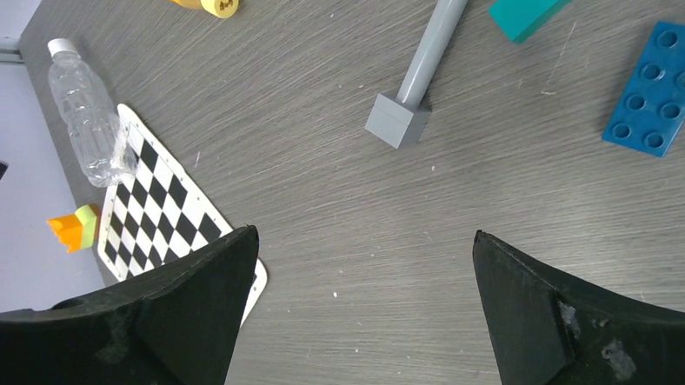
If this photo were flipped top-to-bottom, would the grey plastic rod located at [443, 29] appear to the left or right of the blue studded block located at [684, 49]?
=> left
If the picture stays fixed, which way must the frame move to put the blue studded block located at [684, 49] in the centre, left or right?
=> right
